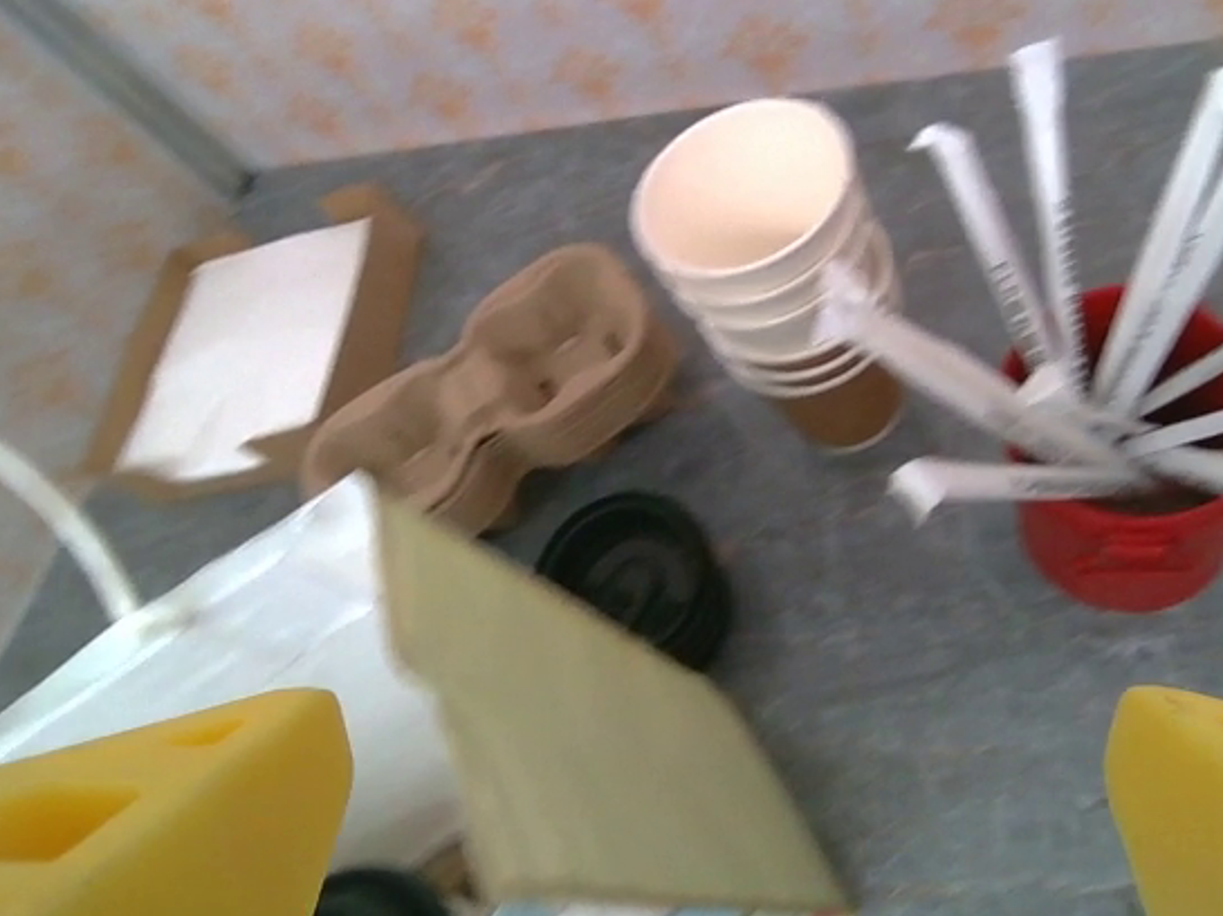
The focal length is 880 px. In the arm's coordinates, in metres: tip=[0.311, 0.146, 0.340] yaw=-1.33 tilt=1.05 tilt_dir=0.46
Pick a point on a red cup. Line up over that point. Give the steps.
Red cup: at (1141, 562)
Spot straight below the gripper: (1010, 885)
Gap right in the picture: about 0.069 m
Gap up in the picture: about 0.098 m
Picture right, in the arm's axes = (cos(yaw), sin(yaw)) = (cos(-1.33), sin(-1.33)) = (0.238, -0.971)
Picture up, in the arm's axes = (-sin(yaw), cos(yaw)) = (0.971, 0.238)
Move = gap right * picture right + gap up * picture up = 0.069 * (0.238, -0.971) + 0.098 * (0.971, 0.238) = (0.112, -0.044) m
New position = tip + move = (0.311, 0.146) + (0.112, -0.044) = (0.423, 0.102) m
Distance to move = sqrt(0.112^2 + (-0.044)^2) = 0.120 m
Lined up already (within 0.02 m)? 0.120 >= 0.02, so no
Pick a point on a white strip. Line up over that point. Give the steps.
White strip: at (950, 144)
Spot straight below the gripper: (1010, 885)
Gap right in the picture: about 0.032 m (as if seen from straight overhead; perspective puts the point's pixel left of the landing spot)
Gap up in the picture: about 0.220 m
Picture right, in the arm's axes = (cos(yaw), sin(yaw)) = (cos(-1.33), sin(-1.33)) = (0.238, -0.971)
Picture up, in the arm's axes = (-sin(yaw), cos(yaw)) = (0.971, 0.238)
Move = gap right * picture right + gap up * picture up = 0.032 * (0.238, -0.971) + 0.220 * (0.971, 0.238) = (0.221, 0.021) m
New position = tip + move = (0.311, 0.146) + (0.221, 0.021) = (0.532, 0.167) m
Distance to move = sqrt(0.221^2 + 0.021^2) = 0.222 m
Lined up already (within 0.02 m)? 0.222 >= 0.02, so no
